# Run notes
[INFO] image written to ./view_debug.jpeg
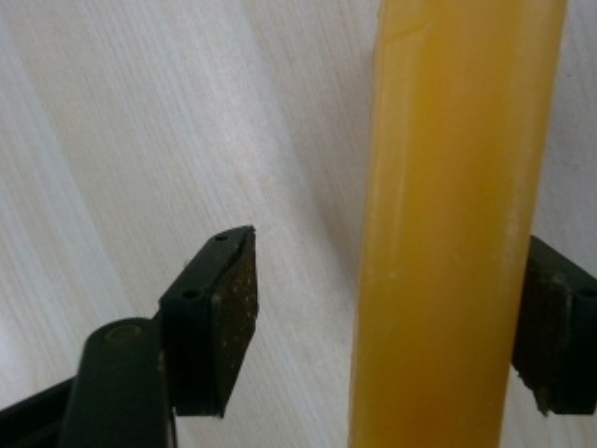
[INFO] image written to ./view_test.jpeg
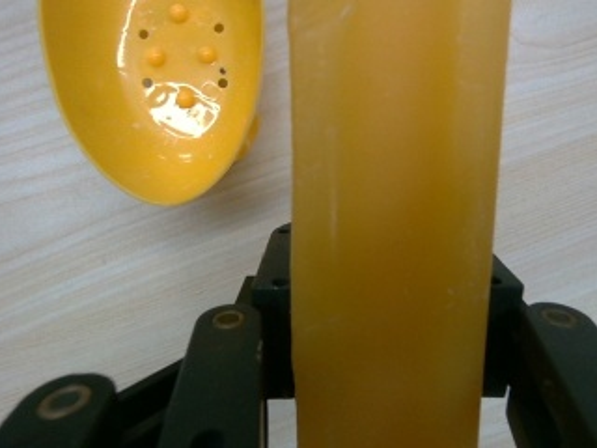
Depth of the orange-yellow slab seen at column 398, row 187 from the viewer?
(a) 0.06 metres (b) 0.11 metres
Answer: a
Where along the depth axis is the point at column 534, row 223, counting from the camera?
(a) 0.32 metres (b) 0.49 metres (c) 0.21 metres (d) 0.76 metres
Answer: c
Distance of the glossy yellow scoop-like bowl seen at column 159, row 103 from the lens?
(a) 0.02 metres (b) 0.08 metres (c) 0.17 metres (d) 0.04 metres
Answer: c
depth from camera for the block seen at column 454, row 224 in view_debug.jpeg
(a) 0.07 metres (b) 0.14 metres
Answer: a
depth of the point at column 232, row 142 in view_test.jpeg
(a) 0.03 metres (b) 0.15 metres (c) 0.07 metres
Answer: b
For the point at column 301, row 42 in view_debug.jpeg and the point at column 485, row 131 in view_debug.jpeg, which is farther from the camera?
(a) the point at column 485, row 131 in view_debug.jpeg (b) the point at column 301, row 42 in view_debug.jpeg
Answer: b
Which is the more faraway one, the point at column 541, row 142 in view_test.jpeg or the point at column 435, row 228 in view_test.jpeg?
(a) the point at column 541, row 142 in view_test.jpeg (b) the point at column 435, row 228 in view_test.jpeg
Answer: a
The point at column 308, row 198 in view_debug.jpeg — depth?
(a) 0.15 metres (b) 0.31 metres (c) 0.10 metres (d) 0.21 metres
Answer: a
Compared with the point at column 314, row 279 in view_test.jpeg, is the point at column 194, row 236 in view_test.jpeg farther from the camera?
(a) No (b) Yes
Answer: b
